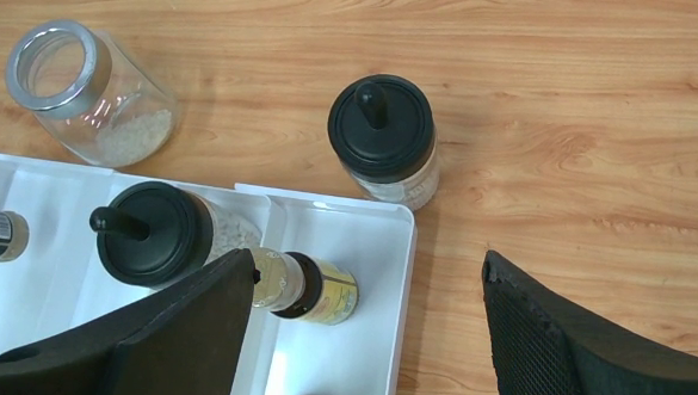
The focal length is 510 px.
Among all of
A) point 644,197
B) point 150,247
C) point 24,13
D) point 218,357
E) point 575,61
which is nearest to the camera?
point 218,357

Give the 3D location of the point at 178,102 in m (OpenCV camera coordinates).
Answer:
(-0.147, -0.083, 0.456)

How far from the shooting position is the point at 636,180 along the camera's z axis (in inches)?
14.29

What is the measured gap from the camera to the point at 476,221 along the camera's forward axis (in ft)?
1.25

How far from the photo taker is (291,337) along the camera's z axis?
385 millimetres

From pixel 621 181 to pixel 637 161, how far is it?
0.81 inches

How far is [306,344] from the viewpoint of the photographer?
1.252 ft

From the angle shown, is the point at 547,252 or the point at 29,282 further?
the point at 29,282

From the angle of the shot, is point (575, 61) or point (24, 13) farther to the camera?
point (24, 13)

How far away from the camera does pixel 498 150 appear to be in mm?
390

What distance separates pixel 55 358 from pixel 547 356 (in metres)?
0.07

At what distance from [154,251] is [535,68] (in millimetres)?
308

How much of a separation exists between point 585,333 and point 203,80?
1.408 feet

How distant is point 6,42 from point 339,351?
437 millimetres

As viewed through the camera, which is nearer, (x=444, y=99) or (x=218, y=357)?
(x=218, y=357)

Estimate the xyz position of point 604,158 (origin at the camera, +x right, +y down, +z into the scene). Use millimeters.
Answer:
(192, -30, 372)

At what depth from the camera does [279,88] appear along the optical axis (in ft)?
1.45

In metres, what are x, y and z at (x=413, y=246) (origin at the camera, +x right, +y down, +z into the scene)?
(0.046, 0.034, 0.359)

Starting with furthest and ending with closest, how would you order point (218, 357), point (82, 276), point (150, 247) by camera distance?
point (82, 276)
point (150, 247)
point (218, 357)

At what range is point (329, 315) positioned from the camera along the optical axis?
330mm

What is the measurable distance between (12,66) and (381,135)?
0.27m

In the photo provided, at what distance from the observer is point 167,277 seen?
0.30 meters

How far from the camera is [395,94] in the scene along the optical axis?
11.75 inches
